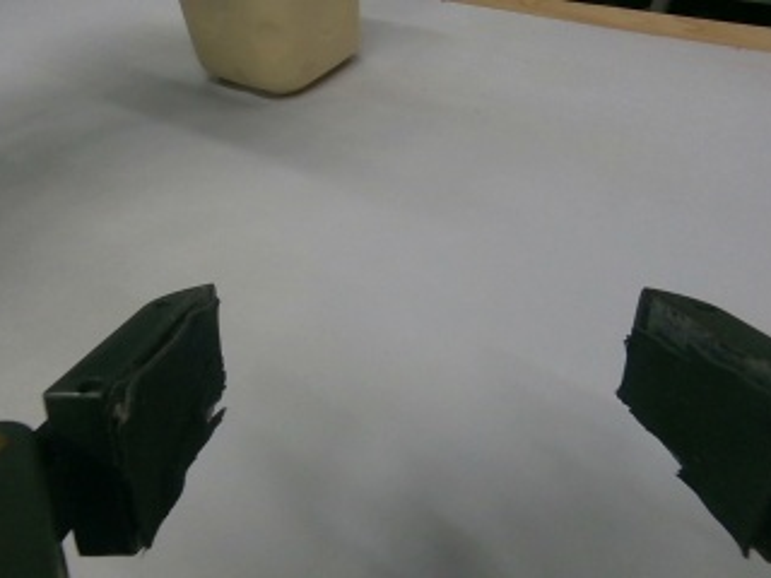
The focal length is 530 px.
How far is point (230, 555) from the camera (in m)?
0.13
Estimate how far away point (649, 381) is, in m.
0.09
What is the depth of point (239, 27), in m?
0.27
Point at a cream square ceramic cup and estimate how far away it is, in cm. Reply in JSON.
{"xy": [271, 42], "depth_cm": 27.5}
